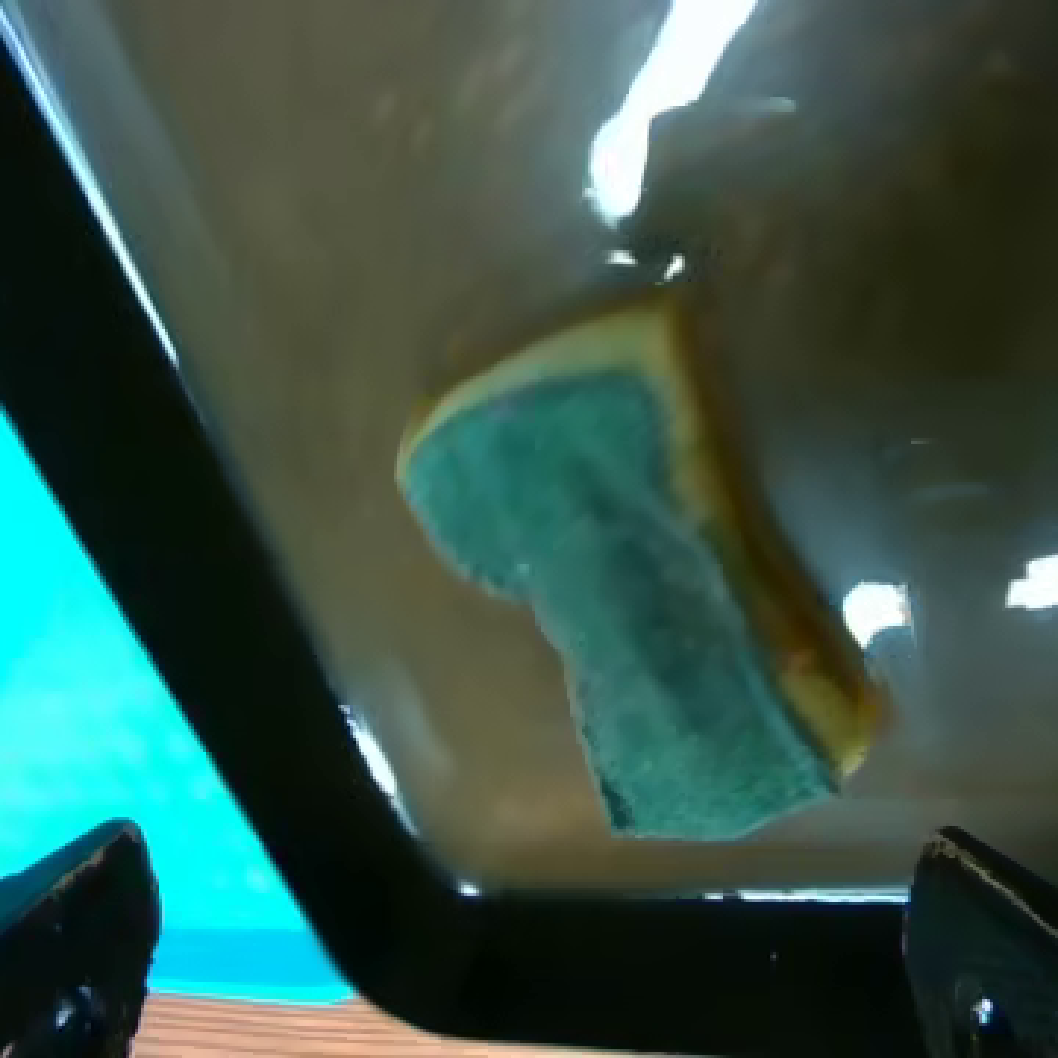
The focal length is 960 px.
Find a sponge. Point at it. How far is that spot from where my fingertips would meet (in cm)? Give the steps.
Where the fingertips would meet: at (524, 875), depth ≈ 9.5 cm
Sponge: at (571, 483), depth ≈ 17.6 cm
Forward = object depth - fingertip depth = 17.6 - 9.5 = 8.1 cm
Right of the fingertips ≈ 0.8 cm
Down from the fingertips ≈ -4.3 cm
Straight-line distance = √(forward² + right² + down²) = √(8.1² + 0.8² + (-4.3)²) = 9.2 cm
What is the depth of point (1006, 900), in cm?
7.5
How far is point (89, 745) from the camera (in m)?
0.277
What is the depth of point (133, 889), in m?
0.092
